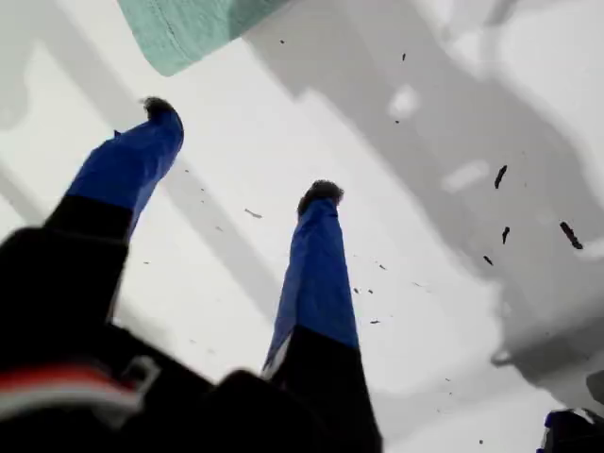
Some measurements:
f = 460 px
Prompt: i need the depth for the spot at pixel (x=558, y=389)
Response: ~244mm

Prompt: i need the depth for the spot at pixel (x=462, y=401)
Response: ~282mm

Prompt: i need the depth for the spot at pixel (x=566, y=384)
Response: ~239mm

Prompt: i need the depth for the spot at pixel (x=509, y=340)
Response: ~238mm

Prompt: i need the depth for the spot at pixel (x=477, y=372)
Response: ~263mm

